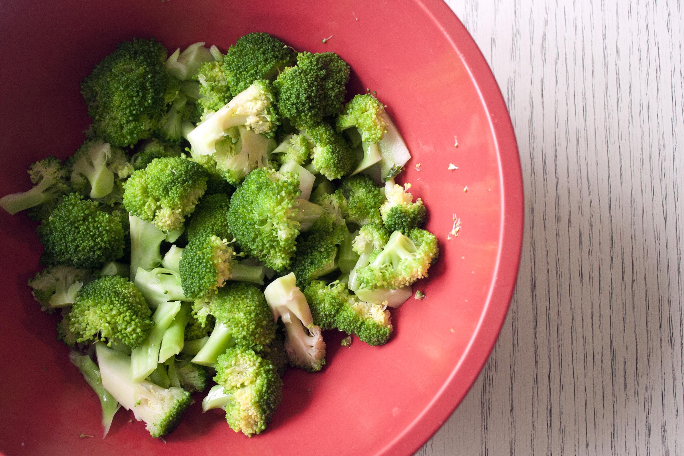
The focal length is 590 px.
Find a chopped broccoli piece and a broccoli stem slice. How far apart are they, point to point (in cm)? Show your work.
Chopped broccoli piece: at (111, 312), depth ≈ 29.9 cm
Broccoli stem slice: at (96, 388), depth ≈ 31.4 cm
Offset across the image ≈ 4.4 cm
Depth offset = 31.4 - 29.9 = 1.5 cm
Total distance = √(offset across the image² + depth offset²) = √(4.4² + 1.5²) = 4.6 cm
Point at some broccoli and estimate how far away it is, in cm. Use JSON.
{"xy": [128, 92], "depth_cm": 31.7}
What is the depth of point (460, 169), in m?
0.298
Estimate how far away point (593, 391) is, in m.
0.375
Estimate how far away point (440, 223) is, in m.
0.313
